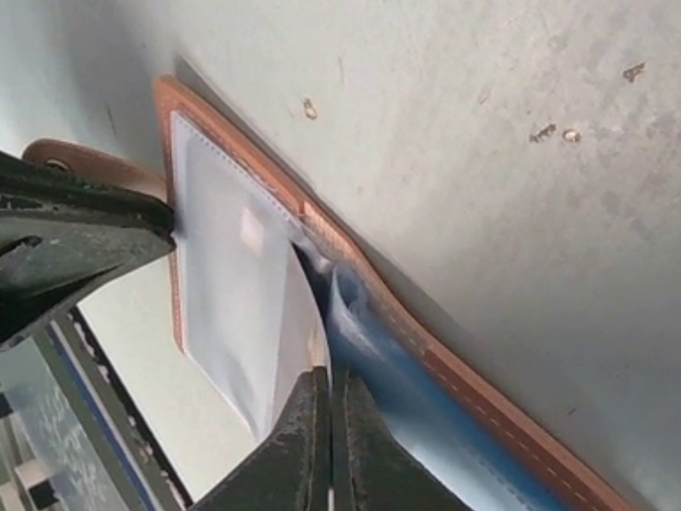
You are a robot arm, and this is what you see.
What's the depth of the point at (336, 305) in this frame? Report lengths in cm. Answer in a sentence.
The range from the camera to the point at (336, 305) is 15.6 cm.
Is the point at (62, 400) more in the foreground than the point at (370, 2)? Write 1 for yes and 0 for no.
0
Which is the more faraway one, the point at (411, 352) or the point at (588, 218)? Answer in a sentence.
Comparing the point at (588, 218) and the point at (411, 352), the more distant object is the point at (411, 352).
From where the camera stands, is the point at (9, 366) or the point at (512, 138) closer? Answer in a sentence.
In the depth comparison of the point at (9, 366) and the point at (512, 138), the closer one is the point at (512, 138).
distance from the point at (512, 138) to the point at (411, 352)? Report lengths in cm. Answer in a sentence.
The distance of the point at (512, 138) from the point at (411, 352) is about 5.0 cm.
